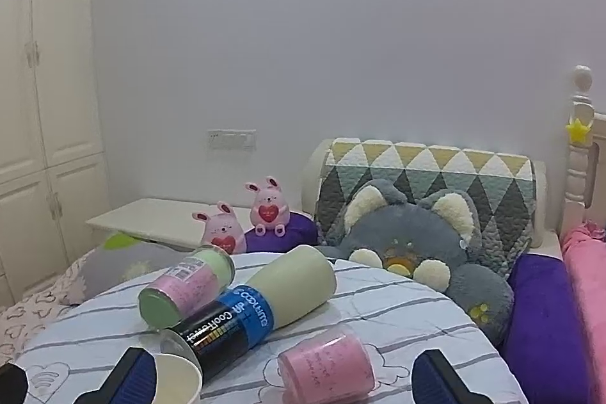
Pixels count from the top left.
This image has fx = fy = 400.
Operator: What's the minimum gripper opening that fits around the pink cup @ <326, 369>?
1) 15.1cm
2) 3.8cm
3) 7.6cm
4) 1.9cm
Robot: 3) 7.6cm
